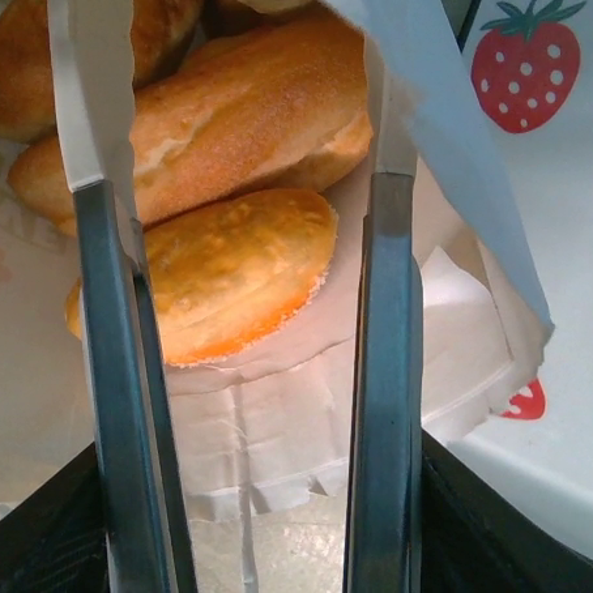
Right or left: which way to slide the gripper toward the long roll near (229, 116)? From what I can see, left.
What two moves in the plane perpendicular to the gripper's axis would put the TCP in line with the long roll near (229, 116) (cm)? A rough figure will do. It's 1 centimeter to the left and 4 centimeters up in the gripper's frame.
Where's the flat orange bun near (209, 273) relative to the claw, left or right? I'm going with left.
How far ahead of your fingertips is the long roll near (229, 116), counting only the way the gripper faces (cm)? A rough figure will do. About 12 centimeters.
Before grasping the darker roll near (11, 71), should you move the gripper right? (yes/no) no
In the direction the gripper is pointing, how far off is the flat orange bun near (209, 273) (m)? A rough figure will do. Approx. 0.09 meters.
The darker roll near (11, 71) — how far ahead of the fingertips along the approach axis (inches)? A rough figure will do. It's 6 inches.
